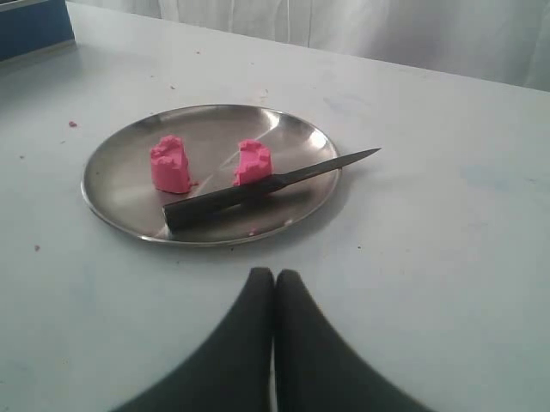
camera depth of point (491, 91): 0.61 m
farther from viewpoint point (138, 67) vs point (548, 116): point (138, 67)
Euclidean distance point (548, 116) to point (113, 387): 0.57 m
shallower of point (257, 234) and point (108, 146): point (257, 234)
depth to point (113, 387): 0.27 m
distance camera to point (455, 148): 0.49 m
